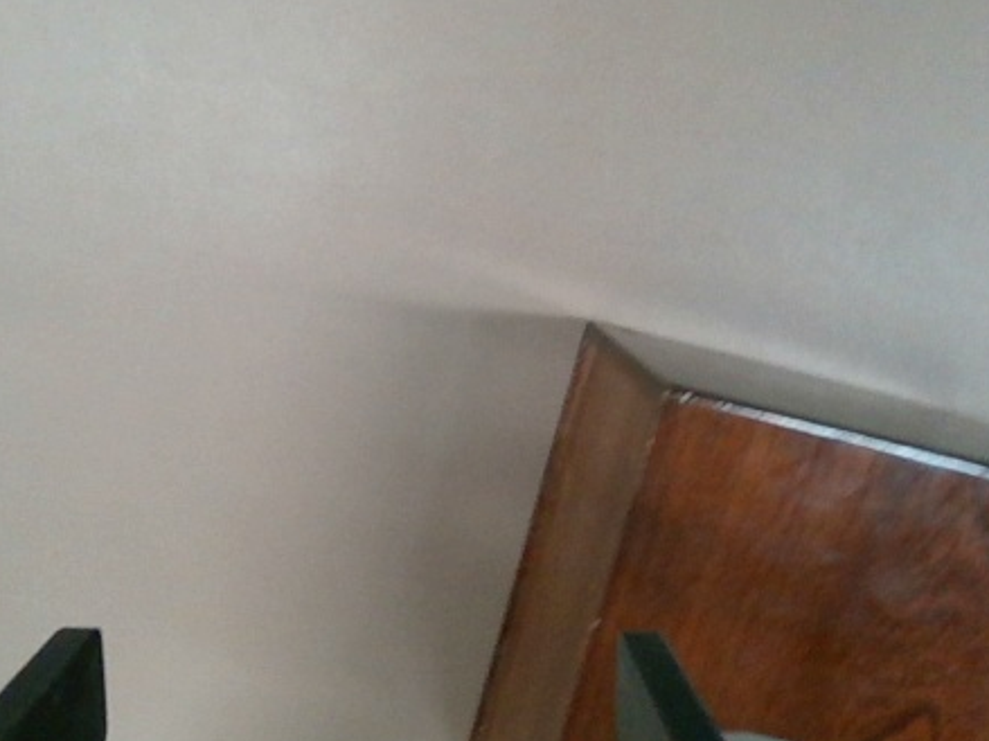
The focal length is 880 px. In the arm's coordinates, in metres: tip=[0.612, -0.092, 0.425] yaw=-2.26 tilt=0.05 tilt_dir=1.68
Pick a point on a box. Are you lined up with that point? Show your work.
Box: at (859, 652)
Going straight down, the gripper lands at: (422, 361)
Offset right in the image ≈ 0.201 m
Offset up in the image ≈ -0.108 m
Image right, in the arm's axes = (cos(yaw), sin(yaw)) = (cos(-2.26), sin(-2.26)) = (-0.636, -0.772)
Image up, in the arm's axes = (-sin(yaw), cos(yaw)) = (0.772, -0.636)
Move = offset right * image right + offset up * image up = 0.201 * (-0.636, -0.772) + (-0.108) * (0.772, -0.636) = (-0.211, -0.086) m
Target = tip + move = (0.612, -0.092) + (-0.211, -0.086) = (0.401, -0.178) m
Length of the move = sqrt((-0.211)^2 + (-0.086)^2) = 0.228 m
Lined up (within 0.02 m)? 0.228 >= 0.02, so no
